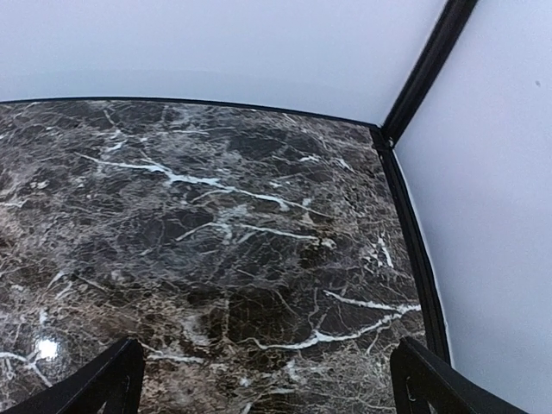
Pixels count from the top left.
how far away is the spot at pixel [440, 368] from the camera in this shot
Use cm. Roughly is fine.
7 cm.

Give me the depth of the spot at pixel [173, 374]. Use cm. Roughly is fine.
21 cm.

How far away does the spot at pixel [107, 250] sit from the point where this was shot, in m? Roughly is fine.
0.26 m.

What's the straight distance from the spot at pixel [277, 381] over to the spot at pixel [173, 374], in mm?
89 mm.

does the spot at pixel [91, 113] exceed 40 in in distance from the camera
No.

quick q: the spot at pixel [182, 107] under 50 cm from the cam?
Yes.

